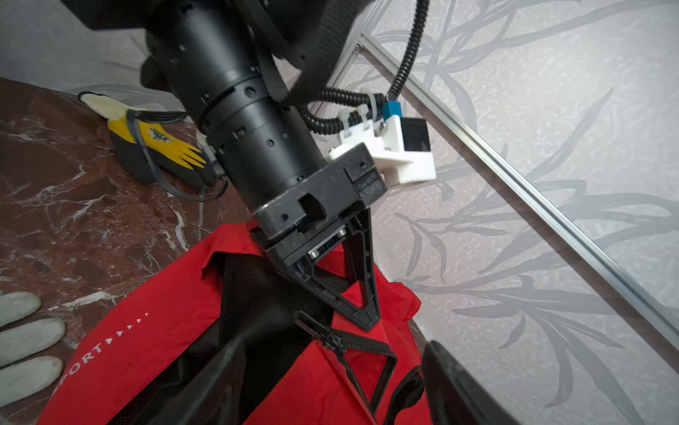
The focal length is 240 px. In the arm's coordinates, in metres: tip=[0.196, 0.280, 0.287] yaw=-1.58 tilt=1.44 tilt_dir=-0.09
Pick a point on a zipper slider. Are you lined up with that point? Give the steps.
Zipper slider: pixel (332, 340)
Where the gripper would land, going straight down: below the picture
Gap right in the picture ≈ 0.038 m
Gap up in the picture ≈ 0.038 m
Picture right, in the arm's axes = (cos(yaw), sin(yaw)) = (cos(-1.58), sin(-1.58)) = (-0.009, -1.000)
Picture up, in the arm's axes = (-sin(yaw), cos(yaw)) = (1.000, -0.009)
Move = gap right · picture right + gap up · picture up = 0.038 · (-0.009, -1.000) + 0.038 · (1.000, -0.009) = (0.038, -0.038) m
New position = tip + move = (0.196, 0.280) + (0.038, -0.038) = (0.234, 0.242) m
Length of the move = √(0.038² + (-0.038)²) = 0.054 m
Lined up (within 0.02 m)? 0.054 ≥ 0.02, so no
